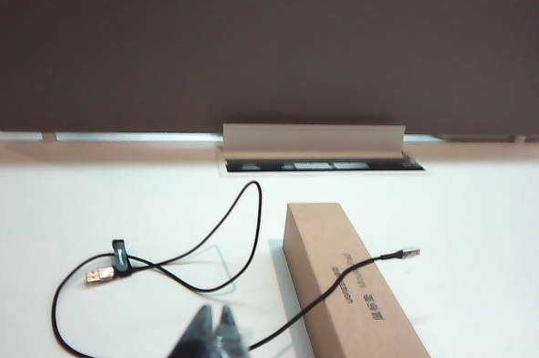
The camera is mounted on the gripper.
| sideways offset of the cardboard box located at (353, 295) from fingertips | Right 0.092m |
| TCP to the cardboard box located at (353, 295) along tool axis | 0.192m |
